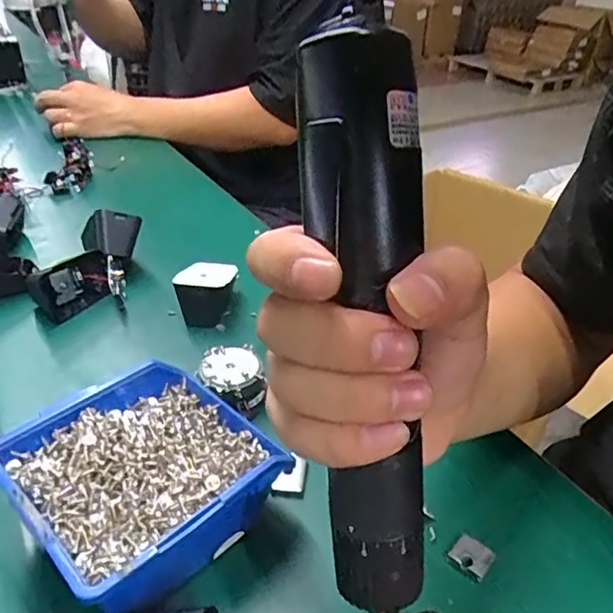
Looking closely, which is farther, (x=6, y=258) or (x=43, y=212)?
(x=43, y=212)

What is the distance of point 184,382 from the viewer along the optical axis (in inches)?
13.92

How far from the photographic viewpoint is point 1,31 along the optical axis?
108.5 centimetres

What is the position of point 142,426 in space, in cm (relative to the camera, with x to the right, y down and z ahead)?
(-9.3, 6.9, 32.0)

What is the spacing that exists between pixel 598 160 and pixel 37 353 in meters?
0.404

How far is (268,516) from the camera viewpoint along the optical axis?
1.055ft

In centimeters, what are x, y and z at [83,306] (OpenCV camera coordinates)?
(-19.6, 0.0, 49.4)

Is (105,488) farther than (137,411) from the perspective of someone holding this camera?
No

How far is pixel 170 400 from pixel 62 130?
0.647m

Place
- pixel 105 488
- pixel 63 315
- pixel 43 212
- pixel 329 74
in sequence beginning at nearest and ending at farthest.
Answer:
pixel 329 74 < pixel 105 488 < pixel 63 315 < pixel 43 212

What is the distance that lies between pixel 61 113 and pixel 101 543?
73.4 centimetres

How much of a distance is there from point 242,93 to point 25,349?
1.857ft

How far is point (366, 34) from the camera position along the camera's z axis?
0.163 meters

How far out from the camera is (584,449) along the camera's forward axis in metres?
0.359

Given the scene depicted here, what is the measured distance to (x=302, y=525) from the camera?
0.320 m

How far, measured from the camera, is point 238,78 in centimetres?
93.0

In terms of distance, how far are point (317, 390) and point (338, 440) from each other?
18mm

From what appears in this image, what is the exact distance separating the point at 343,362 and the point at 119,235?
1.297 feet

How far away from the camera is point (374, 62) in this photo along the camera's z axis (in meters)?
0.165

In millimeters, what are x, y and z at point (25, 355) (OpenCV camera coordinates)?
(-217, 38, 434)

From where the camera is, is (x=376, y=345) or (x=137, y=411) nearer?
(x=376, y=345)

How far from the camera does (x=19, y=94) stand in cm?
108.1

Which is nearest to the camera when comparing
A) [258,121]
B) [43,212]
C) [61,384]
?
[61,384]
